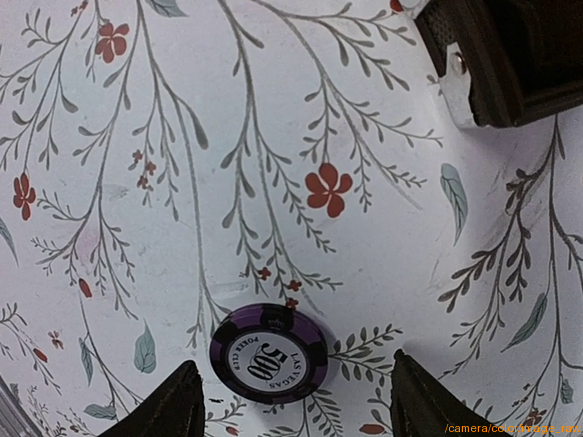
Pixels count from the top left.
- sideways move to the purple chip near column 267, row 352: left by 0.4 inches
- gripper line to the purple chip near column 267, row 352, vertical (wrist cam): up by 0.3 inches
